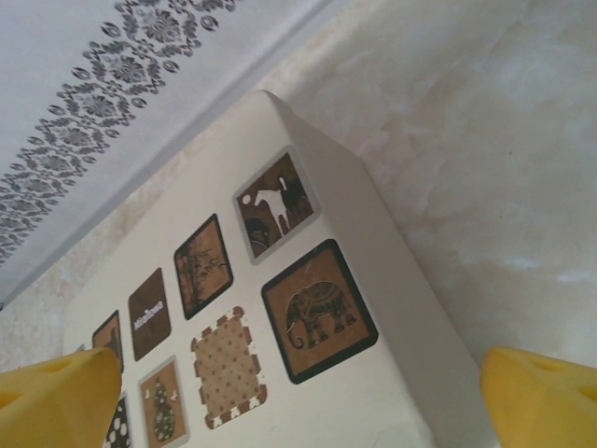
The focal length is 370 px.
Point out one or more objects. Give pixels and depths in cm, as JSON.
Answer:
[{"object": "elephant tile", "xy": [319, 311], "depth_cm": 12.8}]

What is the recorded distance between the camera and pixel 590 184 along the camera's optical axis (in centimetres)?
15.4

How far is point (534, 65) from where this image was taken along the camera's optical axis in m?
0.178

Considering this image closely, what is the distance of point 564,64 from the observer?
170mm

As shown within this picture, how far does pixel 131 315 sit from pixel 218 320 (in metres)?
0.080

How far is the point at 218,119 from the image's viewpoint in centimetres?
35.2

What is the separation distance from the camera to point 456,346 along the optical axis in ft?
0.510

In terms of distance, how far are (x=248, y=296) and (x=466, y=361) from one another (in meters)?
0.096

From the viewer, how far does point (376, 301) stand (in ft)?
0.395

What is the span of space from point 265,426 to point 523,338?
116 millimetres

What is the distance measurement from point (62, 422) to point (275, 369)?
0.075 metres

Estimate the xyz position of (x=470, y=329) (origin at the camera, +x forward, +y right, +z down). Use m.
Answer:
(0.173, 0.081, 0.048)

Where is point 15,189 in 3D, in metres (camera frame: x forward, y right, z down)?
(0.469, -0.366, -0.049)

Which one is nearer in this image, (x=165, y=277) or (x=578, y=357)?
(x=578, y=357)

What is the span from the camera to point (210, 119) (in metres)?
0.375

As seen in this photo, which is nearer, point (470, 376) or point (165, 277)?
point (470, 376)

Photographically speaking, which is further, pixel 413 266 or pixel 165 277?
pixel 165 277

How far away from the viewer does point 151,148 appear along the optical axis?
436 mm
